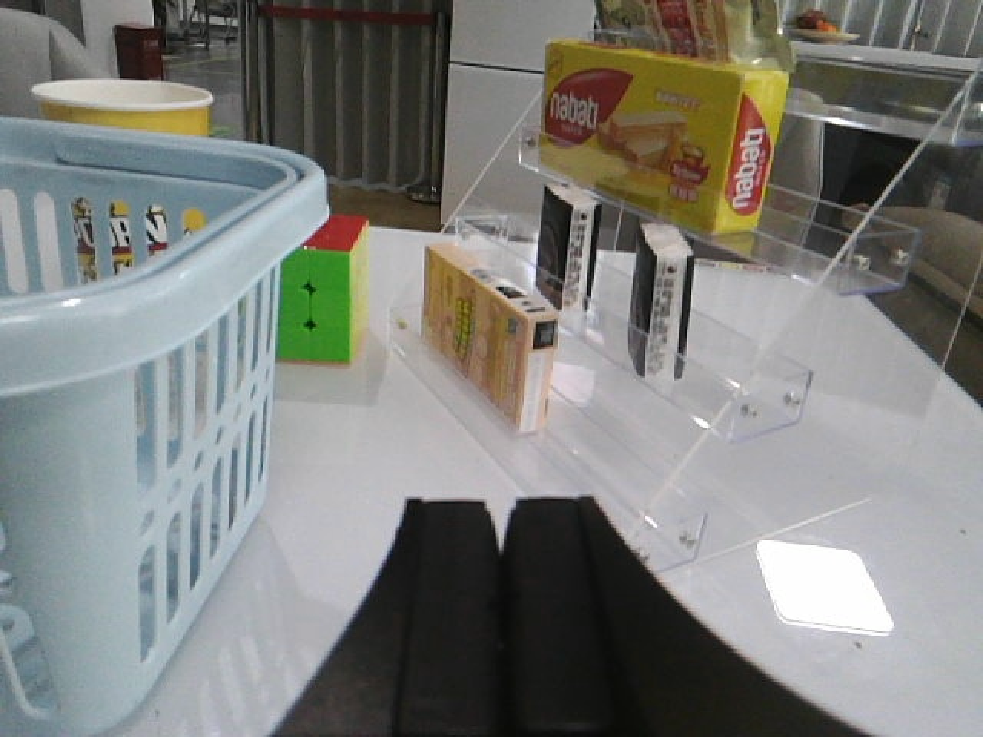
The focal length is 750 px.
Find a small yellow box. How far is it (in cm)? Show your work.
Pixel: (670, 134)
Edge pixels: (646, 209), (669, 56)
Size in the image = √((669 − 646)² + (209 − 56)²) = 155 px
Real size ≈ 9.2 cm
Distance from the camera = focal length × real size / size in the image = 750 × 9.2 / 155 = 44.5 cm
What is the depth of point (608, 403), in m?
0.556
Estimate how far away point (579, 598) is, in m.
0.089
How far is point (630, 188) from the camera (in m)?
0.502
